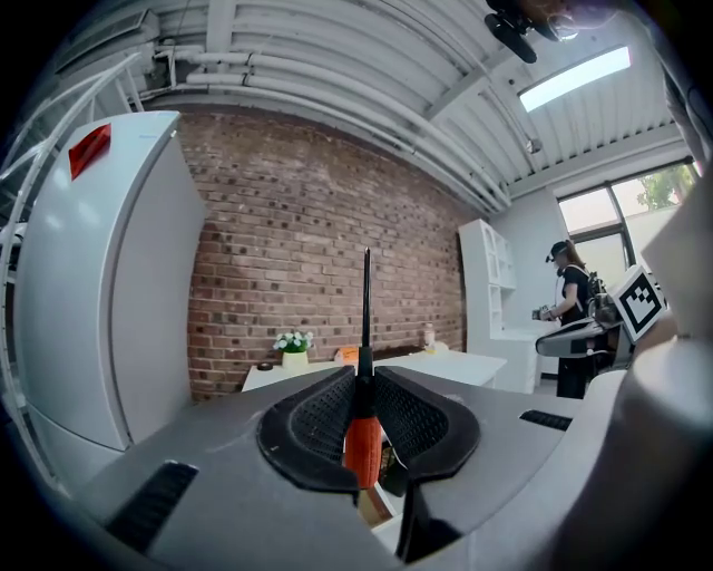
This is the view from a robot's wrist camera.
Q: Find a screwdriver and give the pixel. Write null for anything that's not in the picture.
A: (x=363, y=428)
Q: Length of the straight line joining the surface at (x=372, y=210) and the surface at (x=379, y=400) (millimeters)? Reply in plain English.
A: About 1265 millimeters apart.
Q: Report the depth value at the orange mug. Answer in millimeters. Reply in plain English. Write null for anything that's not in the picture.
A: null
